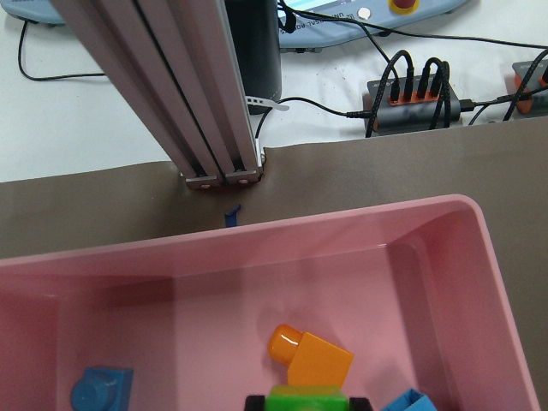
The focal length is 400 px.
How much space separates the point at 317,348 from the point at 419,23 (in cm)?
43.9

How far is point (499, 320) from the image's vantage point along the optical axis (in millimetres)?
221

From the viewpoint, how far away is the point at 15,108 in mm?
521

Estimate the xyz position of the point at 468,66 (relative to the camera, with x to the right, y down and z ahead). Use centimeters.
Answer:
(24.3, -17.3, 49.5)

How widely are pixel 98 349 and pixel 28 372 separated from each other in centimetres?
4.9

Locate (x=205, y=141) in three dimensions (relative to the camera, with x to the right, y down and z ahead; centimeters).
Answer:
(-4.8, -4.4, 27.6)

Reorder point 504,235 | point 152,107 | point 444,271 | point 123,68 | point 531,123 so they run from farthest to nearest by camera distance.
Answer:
point 531,123 > point 504,235 > point 444,271 > point 152,107 > point 123,68

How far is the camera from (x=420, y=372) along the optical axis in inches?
11.87

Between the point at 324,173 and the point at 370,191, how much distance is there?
4.3 cm

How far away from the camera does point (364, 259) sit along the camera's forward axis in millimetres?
329

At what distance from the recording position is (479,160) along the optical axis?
0.35 meters

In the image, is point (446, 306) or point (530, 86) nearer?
point (446, 306)

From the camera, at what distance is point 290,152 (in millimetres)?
358

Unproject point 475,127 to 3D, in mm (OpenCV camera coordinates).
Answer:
(181, -70, 358)

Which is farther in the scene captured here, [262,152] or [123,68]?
[262,152]

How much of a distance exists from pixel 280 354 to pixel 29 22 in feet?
1.89

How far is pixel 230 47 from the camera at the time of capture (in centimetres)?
18.9

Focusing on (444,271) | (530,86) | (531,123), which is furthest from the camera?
(530,86)

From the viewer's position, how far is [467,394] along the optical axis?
0.27m

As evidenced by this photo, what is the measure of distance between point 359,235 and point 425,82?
241 millimetres

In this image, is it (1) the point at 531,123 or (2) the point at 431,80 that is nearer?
(1) the point at 531,123

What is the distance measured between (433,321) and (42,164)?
1.559ft

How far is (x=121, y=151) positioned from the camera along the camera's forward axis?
19.42 inches
